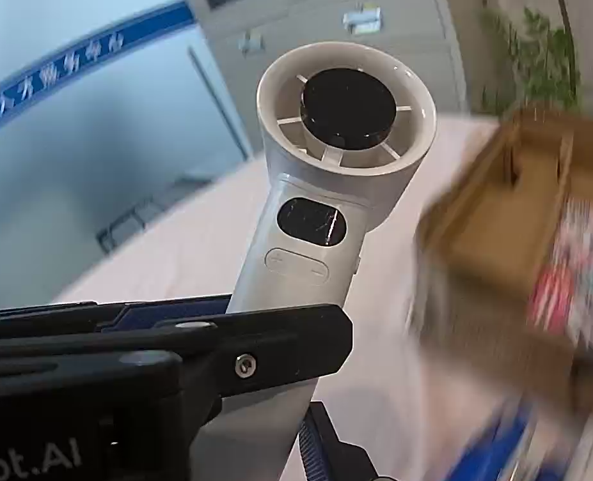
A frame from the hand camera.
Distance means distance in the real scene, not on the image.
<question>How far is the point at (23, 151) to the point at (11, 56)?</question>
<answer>It's about 35.7 cm.</answer>
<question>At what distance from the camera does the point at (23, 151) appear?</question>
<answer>I'd say 111.6 cm.</answer>
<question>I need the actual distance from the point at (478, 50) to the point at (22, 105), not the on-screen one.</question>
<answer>That's roughly 133.2 cm.</answer>
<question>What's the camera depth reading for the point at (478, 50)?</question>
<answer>Its depth is about 75.3 cm.</answer>
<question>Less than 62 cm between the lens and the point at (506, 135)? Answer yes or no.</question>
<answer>Yes</answer>
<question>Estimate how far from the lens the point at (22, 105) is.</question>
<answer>The depth is 103.6 cm.</answer>
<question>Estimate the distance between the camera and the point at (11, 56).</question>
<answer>The depth is 96.6 cm.</answer>
